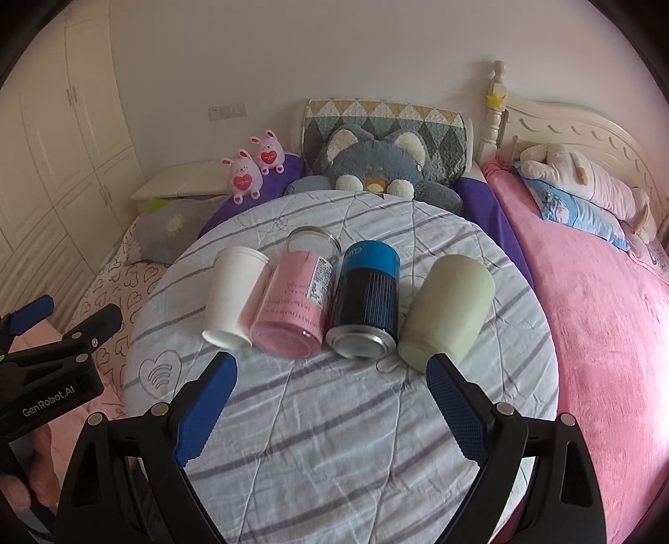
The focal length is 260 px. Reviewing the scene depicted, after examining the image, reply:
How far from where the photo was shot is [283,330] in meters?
0.214

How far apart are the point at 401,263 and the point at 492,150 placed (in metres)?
1.019

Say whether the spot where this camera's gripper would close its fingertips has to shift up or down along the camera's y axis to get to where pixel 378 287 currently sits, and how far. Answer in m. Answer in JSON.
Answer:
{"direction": "up", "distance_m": 0.036}

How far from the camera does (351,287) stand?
236 millimetres

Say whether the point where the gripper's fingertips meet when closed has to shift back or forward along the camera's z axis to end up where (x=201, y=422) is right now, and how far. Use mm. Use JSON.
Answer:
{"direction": "back", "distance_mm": 54}

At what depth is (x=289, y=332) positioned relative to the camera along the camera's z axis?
0.703 ft

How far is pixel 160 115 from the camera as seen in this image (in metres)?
1.113

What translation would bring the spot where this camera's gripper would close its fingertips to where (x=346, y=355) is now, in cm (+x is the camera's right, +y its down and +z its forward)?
(1.5, 2.8, 11.1)

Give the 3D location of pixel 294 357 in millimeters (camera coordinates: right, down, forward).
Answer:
(-35, 69, 246)

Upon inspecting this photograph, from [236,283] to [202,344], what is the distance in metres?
0.085

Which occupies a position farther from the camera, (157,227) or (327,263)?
(157,227)

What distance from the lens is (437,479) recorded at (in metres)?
0.159

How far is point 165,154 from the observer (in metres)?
1.354

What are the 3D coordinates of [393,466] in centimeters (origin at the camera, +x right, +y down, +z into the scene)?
(5.4, 15.0, 17.4)

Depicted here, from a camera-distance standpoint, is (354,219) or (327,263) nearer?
(327,263)

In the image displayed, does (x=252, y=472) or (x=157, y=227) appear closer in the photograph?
(x=252, y=472)

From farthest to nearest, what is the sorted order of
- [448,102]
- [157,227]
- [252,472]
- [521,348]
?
[157,227] > [448,102] > [521,348] > [252,472]

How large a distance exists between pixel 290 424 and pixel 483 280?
225 mm

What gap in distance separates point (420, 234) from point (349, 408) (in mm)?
273

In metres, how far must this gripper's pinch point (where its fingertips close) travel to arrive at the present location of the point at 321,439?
0.116

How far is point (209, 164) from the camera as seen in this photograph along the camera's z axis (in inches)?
51.34

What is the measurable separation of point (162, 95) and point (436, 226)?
5.685 feet

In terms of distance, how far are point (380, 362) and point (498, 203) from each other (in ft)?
2.605

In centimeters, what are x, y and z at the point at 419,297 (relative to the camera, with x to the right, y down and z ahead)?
(8.4, 1.0, 23.3)

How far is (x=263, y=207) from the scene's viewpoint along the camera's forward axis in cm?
43.6

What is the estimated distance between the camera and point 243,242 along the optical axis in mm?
373

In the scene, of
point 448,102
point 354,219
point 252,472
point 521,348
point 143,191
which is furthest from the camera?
point 143,191
